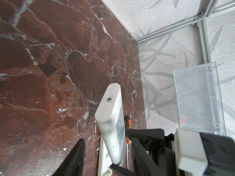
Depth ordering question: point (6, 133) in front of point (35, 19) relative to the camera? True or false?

true

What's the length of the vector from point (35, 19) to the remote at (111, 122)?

0.212 meters

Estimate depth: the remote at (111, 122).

0.094 meters

